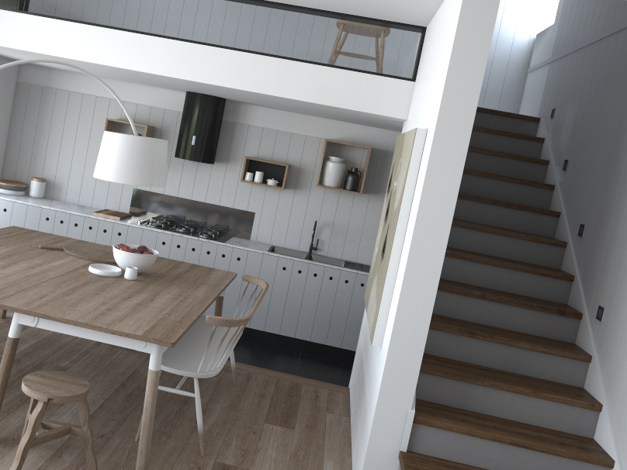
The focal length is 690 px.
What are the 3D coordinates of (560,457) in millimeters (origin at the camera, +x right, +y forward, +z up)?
(1230, 3602, -1110)

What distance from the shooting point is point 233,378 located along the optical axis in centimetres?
505

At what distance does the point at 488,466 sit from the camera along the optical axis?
362cm

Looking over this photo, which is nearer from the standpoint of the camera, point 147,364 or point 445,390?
point 445,390

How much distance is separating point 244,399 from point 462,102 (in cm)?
260

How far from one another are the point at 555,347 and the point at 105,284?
270 centimetres

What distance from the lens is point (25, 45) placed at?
521 centimetres

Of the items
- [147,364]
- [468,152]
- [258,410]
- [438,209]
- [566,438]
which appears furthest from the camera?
[468,152]

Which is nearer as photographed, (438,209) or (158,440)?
(438,209)

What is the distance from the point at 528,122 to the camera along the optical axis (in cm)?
611

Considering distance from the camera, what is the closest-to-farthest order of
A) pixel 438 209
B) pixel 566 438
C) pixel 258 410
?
pixel 438 209 → pixel 566 438 → pixel 258 410

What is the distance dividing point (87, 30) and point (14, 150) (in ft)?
8.63

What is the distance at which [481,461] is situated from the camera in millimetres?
3622

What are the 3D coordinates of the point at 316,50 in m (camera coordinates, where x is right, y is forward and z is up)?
(0.02, 5.21, 1.41)

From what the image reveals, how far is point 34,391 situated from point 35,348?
6.28 feet

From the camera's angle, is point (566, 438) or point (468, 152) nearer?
point (566, 438)

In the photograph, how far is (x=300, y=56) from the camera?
5.22 m

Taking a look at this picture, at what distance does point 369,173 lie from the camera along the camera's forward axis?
280 inches

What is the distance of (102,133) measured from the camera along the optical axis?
7.17m

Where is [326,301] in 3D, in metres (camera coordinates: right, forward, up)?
(0.12, 6.70, -0.64)

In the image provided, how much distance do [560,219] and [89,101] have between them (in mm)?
4836

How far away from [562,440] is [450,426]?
2.00 ft

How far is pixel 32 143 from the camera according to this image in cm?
722
